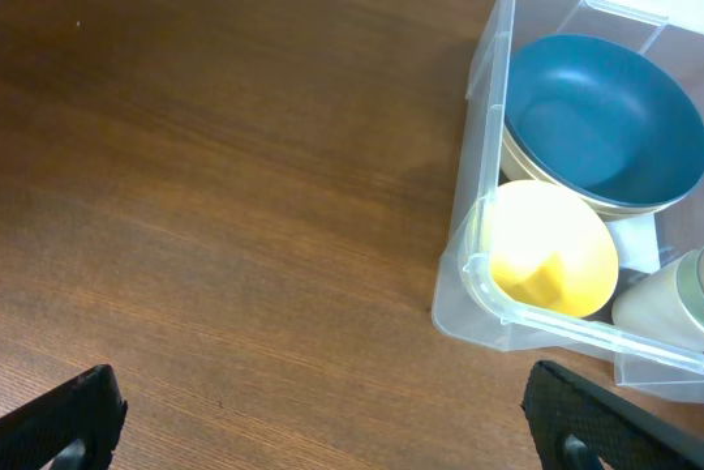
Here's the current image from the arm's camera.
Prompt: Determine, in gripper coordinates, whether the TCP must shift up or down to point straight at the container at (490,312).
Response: Down.

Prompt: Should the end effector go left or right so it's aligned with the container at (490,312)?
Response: Right.

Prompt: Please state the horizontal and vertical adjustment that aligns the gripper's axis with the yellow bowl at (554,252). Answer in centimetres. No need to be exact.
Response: Right 21 centimetres, down 11 centimetres.

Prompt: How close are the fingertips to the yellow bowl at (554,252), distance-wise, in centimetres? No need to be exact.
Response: About 35 centimetres.

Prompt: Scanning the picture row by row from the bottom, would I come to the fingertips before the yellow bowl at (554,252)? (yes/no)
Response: Yes.

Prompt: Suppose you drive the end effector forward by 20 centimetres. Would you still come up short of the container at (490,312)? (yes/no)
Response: No.

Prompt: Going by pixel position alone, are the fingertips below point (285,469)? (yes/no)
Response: No.

